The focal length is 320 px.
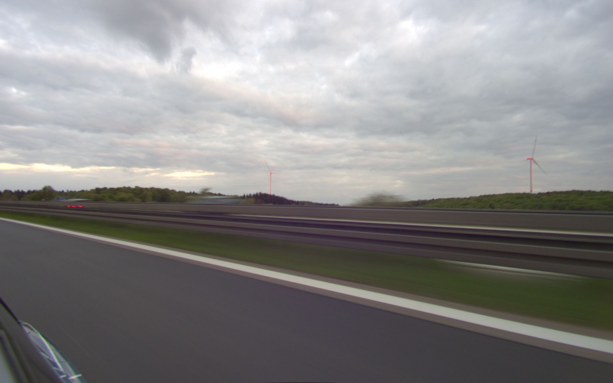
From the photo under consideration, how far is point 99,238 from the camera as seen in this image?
1128 cm

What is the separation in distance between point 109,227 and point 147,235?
4171 mm

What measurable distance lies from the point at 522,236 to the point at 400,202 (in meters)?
19.5

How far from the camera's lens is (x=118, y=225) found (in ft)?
48.2

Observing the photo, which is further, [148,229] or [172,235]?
[148,229]

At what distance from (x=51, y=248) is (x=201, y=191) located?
1250 inches

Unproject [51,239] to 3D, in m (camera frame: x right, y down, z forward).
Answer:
(-8.80, 1.69, 11.22)

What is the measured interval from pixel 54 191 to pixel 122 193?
3015 centimetres

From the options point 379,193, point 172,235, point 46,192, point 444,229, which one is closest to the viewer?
point 444,229

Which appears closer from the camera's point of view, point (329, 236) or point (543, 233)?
point (543, 233)

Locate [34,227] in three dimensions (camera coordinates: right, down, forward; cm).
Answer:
(-1390, 186, 1660)

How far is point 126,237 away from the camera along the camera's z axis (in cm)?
1111

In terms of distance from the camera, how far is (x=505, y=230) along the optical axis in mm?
6293

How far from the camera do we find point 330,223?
859cm

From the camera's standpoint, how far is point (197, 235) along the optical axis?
9769 millimetres

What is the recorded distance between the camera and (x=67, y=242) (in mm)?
10374

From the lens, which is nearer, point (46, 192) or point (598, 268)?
point (598, 268)

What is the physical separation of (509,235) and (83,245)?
11288mm

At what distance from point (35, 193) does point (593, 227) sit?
312 ft

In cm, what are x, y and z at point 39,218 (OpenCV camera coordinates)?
(-1752, 180, 2126)

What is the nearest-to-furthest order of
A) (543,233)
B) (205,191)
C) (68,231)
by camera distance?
(543,233)
(68,231)
(205,191)

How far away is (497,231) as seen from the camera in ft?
21.1

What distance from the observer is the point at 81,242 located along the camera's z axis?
34.4 feet
